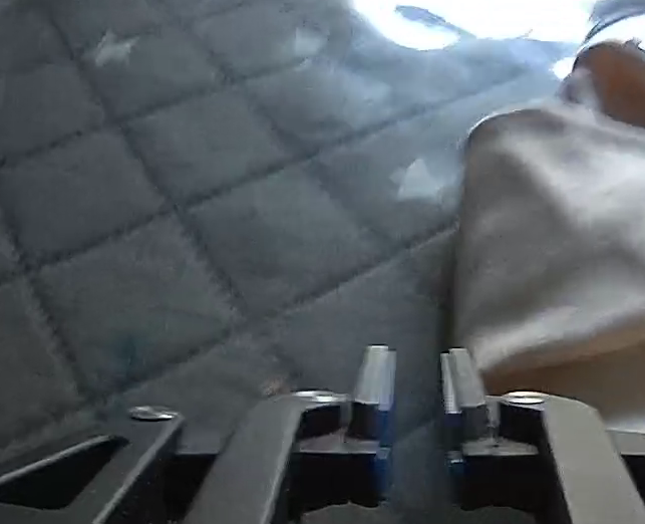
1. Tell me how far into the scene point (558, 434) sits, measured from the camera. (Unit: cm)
8.9 centimeters.
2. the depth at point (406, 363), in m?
0.220 meters.
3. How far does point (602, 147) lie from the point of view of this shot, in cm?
26.2 centimeters.
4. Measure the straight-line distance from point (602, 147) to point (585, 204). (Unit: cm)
3.5 centimeters.
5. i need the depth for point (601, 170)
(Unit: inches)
9.9 inches.
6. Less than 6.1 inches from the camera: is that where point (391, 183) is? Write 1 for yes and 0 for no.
0
